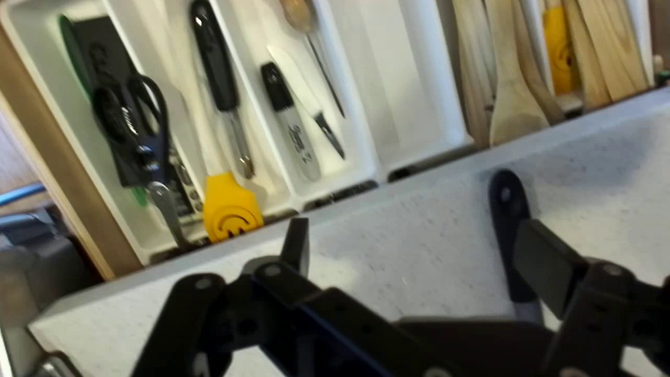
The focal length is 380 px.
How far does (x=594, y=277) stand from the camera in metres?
0.11

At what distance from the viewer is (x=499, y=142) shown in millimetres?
375

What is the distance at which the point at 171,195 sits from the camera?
41.2 cm

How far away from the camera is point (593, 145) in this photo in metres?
0.29

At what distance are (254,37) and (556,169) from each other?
306 mm

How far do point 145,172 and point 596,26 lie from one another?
1.537 ft

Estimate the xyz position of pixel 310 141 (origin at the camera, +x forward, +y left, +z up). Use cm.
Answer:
(43.5, 3.1, 5.6)

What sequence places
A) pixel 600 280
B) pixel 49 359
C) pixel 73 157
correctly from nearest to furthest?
pixel 600 280, pixel 49 359, pixel 73 157

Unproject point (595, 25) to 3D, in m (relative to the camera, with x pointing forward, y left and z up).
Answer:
(0.366, -0.246, 0.156)

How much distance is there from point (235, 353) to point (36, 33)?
361 mm

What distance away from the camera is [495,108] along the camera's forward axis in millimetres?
376

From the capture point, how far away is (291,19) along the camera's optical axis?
0.37m

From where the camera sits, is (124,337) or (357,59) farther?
(357,59)

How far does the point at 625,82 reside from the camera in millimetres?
370

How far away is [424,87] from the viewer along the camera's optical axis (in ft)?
1.37

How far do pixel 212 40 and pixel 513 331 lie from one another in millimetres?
382

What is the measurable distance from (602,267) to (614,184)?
226 mm

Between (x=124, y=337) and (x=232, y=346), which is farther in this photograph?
(x=124, y=337)

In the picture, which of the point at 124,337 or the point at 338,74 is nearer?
the point at 124,337

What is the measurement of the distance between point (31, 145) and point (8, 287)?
0.415 feet

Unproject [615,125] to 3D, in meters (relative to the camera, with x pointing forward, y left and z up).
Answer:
(0.281, -0.203, 0.047)

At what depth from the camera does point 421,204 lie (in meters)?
0.30

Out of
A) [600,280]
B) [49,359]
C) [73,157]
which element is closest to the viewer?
[600,280]
